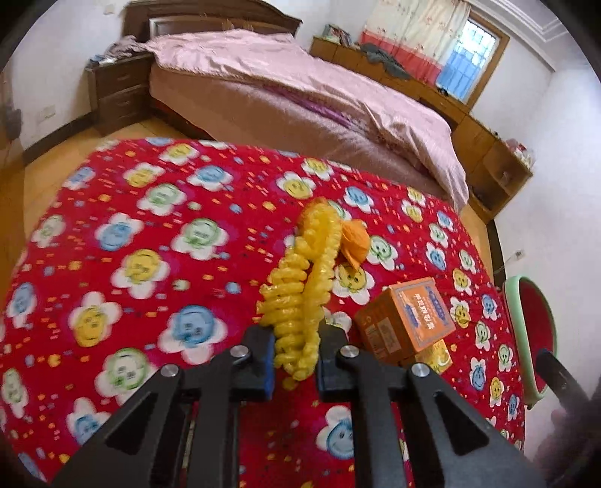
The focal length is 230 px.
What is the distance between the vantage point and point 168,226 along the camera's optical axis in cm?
16.1

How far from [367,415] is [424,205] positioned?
0.326 meters

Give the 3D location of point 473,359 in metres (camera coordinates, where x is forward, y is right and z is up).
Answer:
(0.163, 0.177, -0.112)

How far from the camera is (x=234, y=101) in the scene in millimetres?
813

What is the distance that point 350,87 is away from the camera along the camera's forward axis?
3.317ft

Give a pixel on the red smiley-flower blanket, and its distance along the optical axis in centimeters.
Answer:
[150, 262], 13.9 centimeters

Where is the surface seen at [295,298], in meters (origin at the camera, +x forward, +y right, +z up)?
(0.091, -0.001, -0.020)

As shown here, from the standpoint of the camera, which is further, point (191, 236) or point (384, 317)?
point (191, 236)

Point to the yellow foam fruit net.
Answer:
(304, 285)

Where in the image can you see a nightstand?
[116, 94]

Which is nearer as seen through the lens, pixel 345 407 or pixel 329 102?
pixel 345 407

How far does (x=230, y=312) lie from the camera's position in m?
0.138

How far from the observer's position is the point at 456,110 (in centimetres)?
194.7

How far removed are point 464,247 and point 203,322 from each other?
34.0cm

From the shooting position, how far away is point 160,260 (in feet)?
0.470

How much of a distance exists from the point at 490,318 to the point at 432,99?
9.854ft

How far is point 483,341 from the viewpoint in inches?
7.09

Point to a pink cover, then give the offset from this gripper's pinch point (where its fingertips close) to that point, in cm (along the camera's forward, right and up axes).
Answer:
(300,94), offset (60.3, 1.1, 61.8)

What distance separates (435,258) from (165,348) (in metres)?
0.272

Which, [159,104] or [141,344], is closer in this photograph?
[141,344]

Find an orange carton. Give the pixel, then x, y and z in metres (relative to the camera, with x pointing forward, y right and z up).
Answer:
[407, 319], at (0.117, 0.063, -0.041)

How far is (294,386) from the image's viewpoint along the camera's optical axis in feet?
0.390
